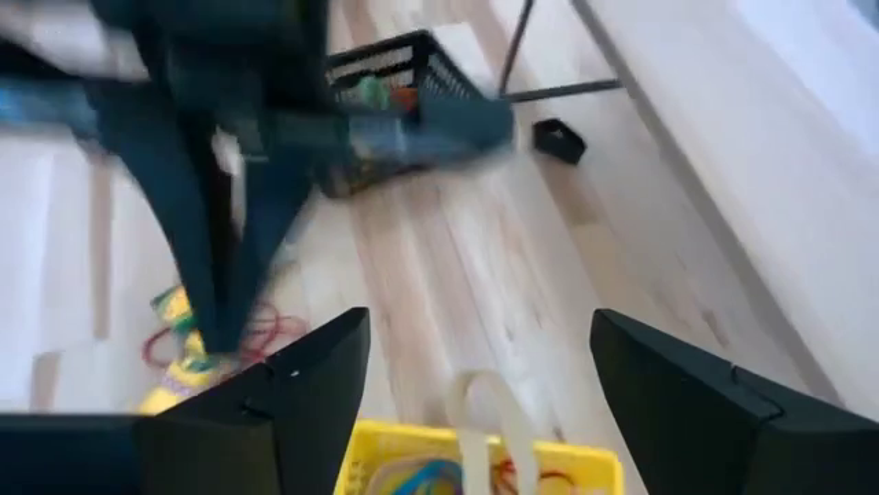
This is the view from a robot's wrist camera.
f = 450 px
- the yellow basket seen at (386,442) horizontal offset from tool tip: 4 centimeters left.
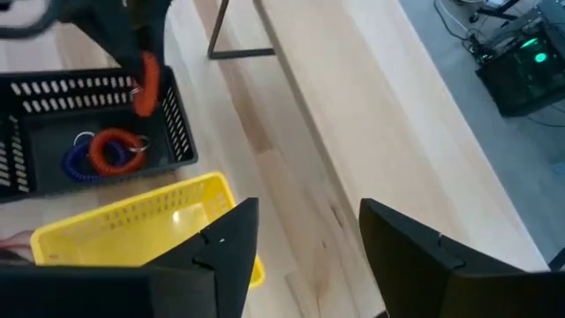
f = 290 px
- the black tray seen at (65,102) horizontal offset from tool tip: 23 centimeters left.
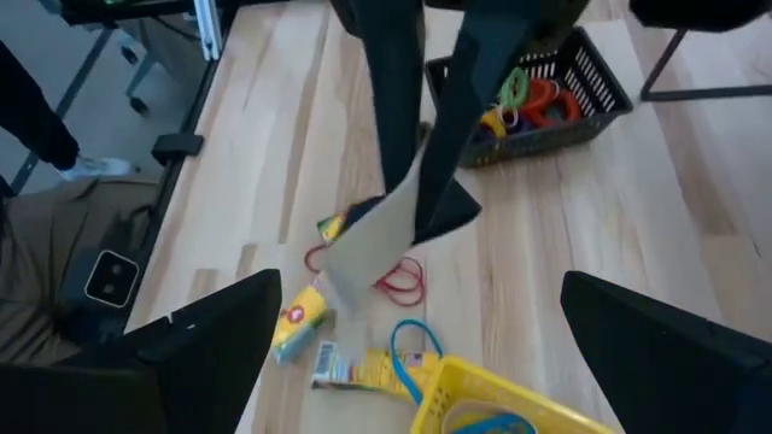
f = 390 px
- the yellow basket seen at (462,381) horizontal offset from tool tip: 4 centimeters right.
